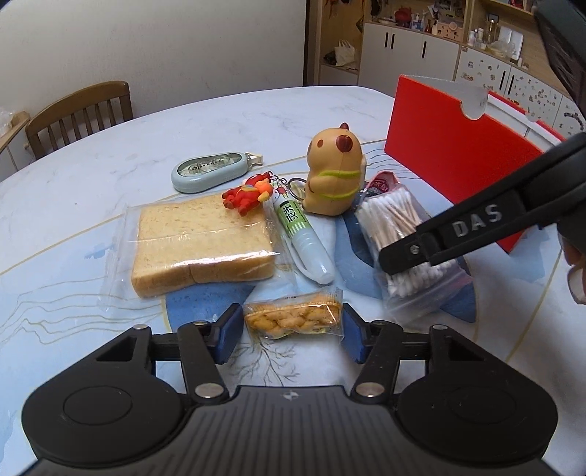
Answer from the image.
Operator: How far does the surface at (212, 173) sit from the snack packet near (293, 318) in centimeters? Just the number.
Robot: 17.3
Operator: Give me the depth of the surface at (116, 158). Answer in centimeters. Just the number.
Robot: 30.9
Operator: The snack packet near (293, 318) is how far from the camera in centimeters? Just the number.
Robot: 13.8
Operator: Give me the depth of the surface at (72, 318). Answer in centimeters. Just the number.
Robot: 15.1
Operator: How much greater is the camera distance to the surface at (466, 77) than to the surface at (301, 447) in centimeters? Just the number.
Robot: 131.1
